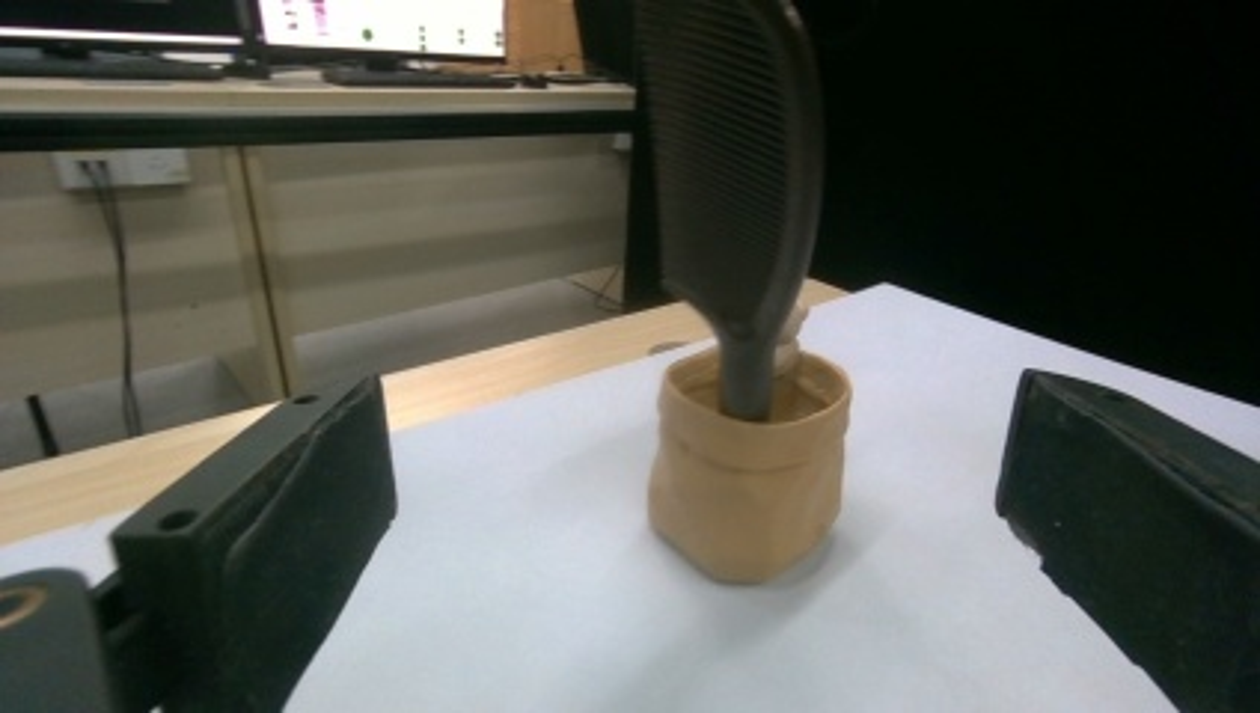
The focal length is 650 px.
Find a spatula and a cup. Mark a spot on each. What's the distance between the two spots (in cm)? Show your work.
Spatula: pixel (732, 164), depth ≈ 16.7 cm
Cup: pixel (747, 473), depth ≈ 23.1 cm
Difference in the image plane ≈ 9.3 cm
Depth difference = 23.1 - 16.7 = 6.4 cm
Total distance = √(difference in the image plane² + depth difference²) = √(9.3² + 6.4²) = 11.3 cm
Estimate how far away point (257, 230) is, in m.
1.238
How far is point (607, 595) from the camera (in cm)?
25.0
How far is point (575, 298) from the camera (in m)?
2.050
